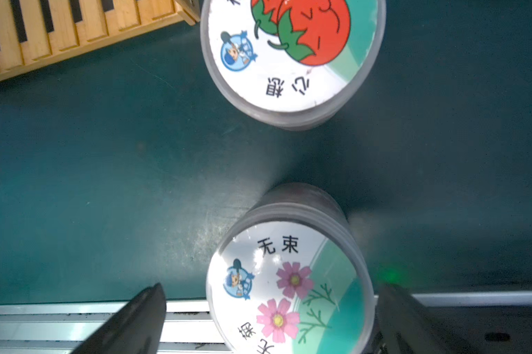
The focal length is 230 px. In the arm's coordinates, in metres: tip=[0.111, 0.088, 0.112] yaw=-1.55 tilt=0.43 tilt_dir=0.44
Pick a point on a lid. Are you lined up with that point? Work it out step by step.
Lid: pixel (292, 31)
Where the gripper would land: (277, 277)
Offset right in the picture ≈ 0.006 m
Offset up in the picture ≈ 0.109 m
Picture right, in the arm's axes = (cos(yaw), sin(yaw)) = (cos(-1.55), sin(-1.55)) = (0.021, -1.000)
Picture up, in the arm's axes = (-sin(yaw), cos(yaw)) = (1.000, 0.021)
Move = offset right × picture right + offset up × picture up = 0.006 × (0.021, -1.000) + 0.109 × (1.000, 0.021) = (0.109, -0.004) m
Goal = tip + move = (0.111, 0.088) + (0.109, -0.004) = (0.220, 0.084) m
Distance to move = √(0.109² + (-0.004)²) = 0.109 m
Lined up (within 0.02 m)? 0.109 ≥ 0.02, so no
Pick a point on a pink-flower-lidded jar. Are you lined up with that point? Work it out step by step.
Pink-flower-lidded jar: pixel (290, 295)
Where the gripper would land: (277, 277)
Offset right in the picture ≈ 0.006 m
Offset up in the picture ≈ -0.008 m
Picture right, in the arm's axes = (cos(yaw), sin(yaw)) = (cos(-1.55), sin(-1.55)) = (0.021, -1.000)
Picture up, in the arm's axes = (-sin(yaw), cos(yaw)) = (1.000, 0.021)
Move = offset right × picture right + offset up × picture up = 0.006 × (0.021, -1.000) + (-0.008) × (1.000, 0.021) = (-0.008, -0.006) m
Goal = tip + move = (0.111, 0.088) + (-0.008, -0.006) = (0.103, 0.082) m
Distance to move = √((-0.008)² + (-0.006)²) = 0.010 m
Lined up (within 0.02 m)? 0.010 < 0.02, so yes
